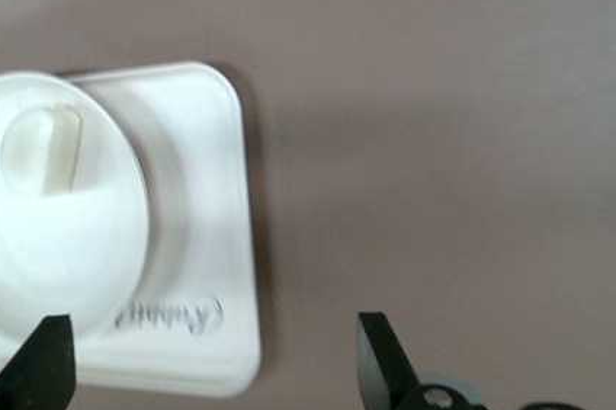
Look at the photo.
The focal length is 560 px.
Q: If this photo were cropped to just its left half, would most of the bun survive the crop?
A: yes
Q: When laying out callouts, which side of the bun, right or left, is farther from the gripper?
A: left
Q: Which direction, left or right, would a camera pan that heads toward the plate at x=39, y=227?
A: left
